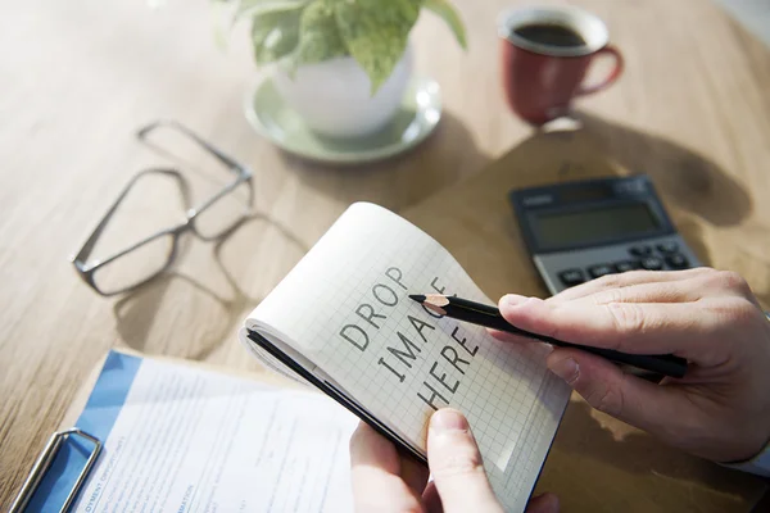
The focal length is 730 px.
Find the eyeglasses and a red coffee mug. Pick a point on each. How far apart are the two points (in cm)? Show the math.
Eyeglasses: at (166, 239), depth ≈ 52.4 cm
Red coffee mug: at (551, 59), depth ≈ 55.8 cm
Difference across the image ≈ 31.6 cm
Depth difference = 55.8 − 52.4 = 3.4 cm
Distance = √(difference across the image² + depth difference²) = √(31.6² + 3.4²) = 31.8 cm
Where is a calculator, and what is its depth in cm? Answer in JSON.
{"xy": [598, 230], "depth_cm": 51.3}
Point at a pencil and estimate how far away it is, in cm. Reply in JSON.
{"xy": [502, 325], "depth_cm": 39.2}
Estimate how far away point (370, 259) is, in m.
0.389
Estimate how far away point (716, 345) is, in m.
0.387
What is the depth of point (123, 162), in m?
0.579
